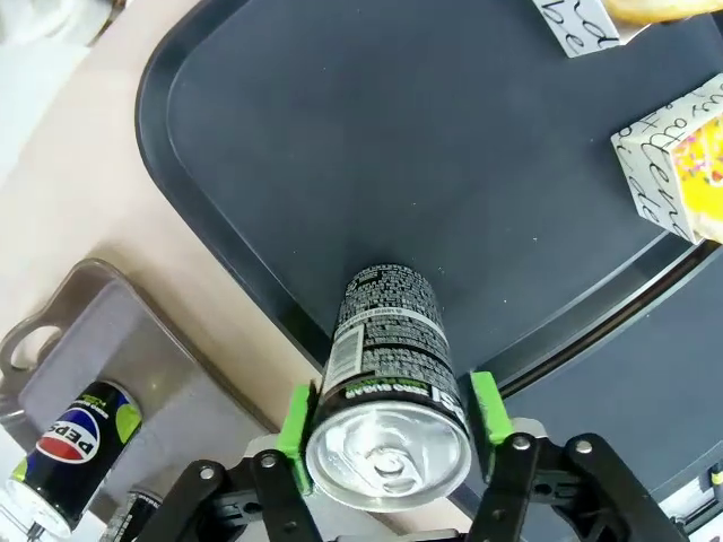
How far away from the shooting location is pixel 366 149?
0.626 ft

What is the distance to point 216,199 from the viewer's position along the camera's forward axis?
0.20 meters

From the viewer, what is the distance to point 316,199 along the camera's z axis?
0.661ft

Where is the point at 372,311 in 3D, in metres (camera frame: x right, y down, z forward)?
(0.004, 0.013, 0.152)

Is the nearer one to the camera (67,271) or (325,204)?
(325,204)

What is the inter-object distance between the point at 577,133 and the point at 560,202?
3.8 centimetres

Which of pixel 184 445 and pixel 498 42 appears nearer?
pixel 498 42

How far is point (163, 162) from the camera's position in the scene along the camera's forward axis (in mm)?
194

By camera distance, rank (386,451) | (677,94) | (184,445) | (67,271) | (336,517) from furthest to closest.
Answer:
1. (336,517)
2. (184,445)
3. (67,271)
4. (677,94)
5. (386,451)

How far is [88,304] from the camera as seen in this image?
0.23 meters

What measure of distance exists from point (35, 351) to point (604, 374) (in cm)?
42.7

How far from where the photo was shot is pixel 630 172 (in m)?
0.18

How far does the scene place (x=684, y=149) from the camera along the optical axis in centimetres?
13.1

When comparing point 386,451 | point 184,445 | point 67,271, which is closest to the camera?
point 386,451

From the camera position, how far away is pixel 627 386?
240 millimetres

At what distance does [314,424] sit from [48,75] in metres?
0.25

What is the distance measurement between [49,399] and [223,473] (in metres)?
0.31

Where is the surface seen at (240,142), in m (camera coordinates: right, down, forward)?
(-0.060, -0.067, 0.191)

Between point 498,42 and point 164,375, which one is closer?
point 498,42

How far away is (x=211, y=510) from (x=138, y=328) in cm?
18.7

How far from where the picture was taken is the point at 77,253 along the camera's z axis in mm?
220

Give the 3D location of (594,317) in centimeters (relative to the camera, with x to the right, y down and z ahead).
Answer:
(14.2, 2.5, 22.0)

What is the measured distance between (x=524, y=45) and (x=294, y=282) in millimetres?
172
